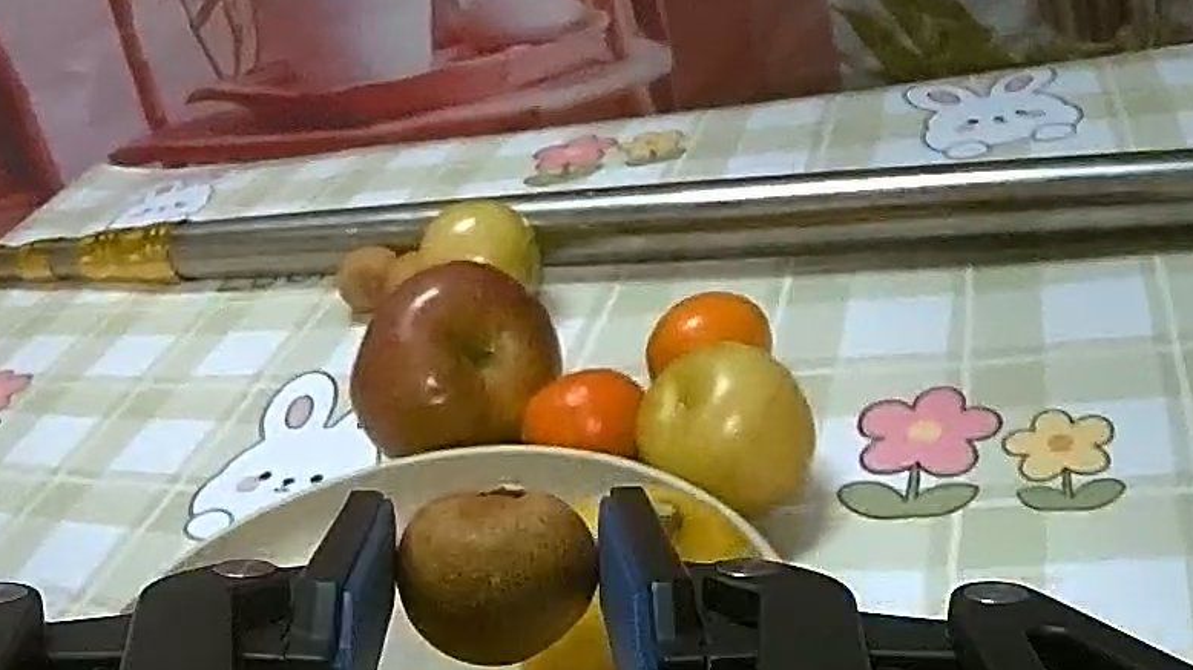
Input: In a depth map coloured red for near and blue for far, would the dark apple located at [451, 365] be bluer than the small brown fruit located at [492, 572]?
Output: Yes.
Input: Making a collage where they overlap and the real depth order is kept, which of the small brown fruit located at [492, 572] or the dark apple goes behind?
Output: The dark apple.
